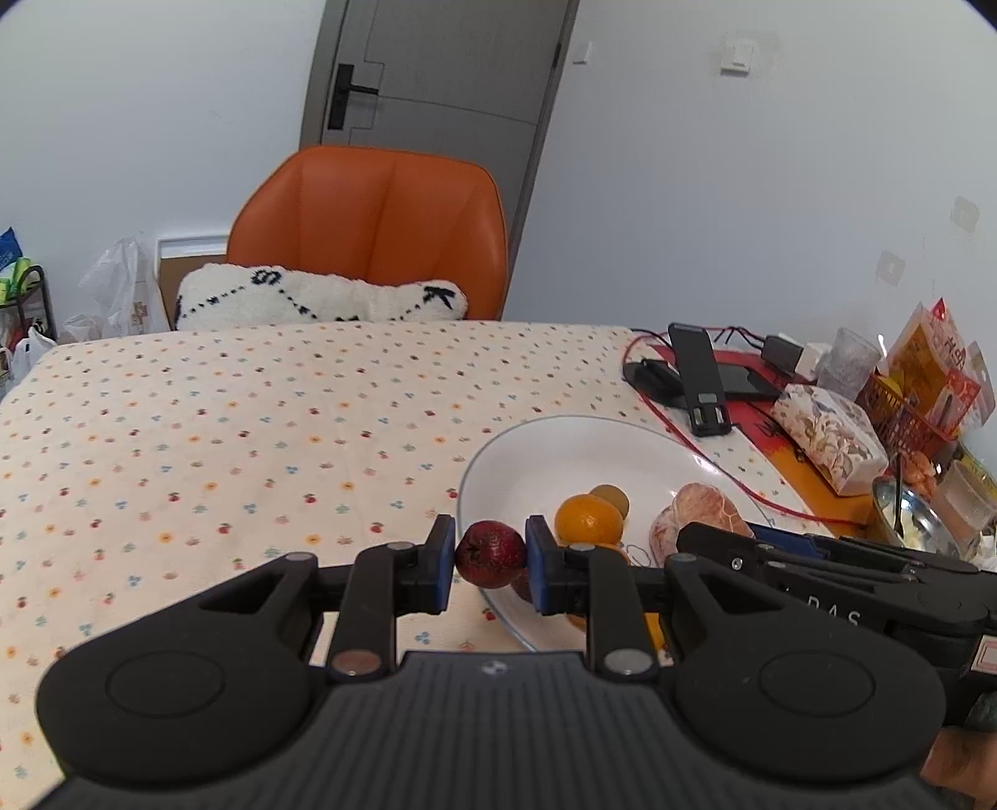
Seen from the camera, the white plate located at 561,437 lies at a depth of 30.7 centimeters.
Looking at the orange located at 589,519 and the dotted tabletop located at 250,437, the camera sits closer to the orange.
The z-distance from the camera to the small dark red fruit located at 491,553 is 14.1 centimeters.
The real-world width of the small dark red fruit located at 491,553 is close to 2.1 centimeters.
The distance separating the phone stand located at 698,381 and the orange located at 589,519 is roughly 25.7 centimeters.
